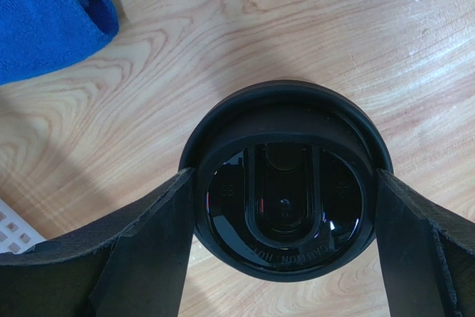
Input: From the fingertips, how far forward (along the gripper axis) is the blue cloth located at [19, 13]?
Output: 8.5 cm
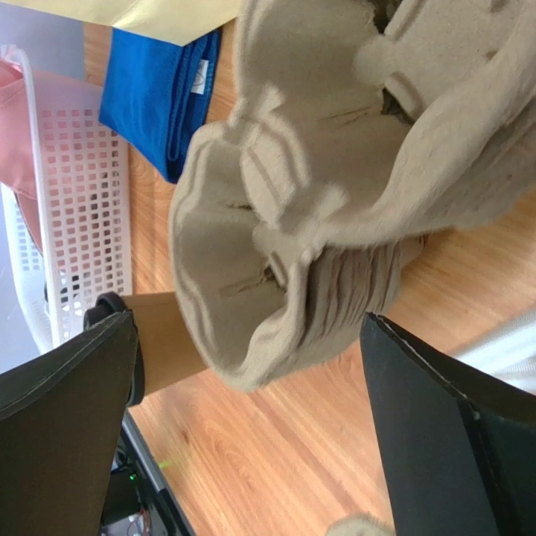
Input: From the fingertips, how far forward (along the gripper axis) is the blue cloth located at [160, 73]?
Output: 26.4 cm
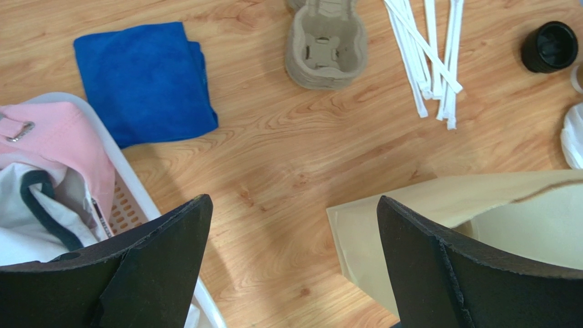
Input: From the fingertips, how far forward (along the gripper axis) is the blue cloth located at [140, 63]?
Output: 28.8 cm
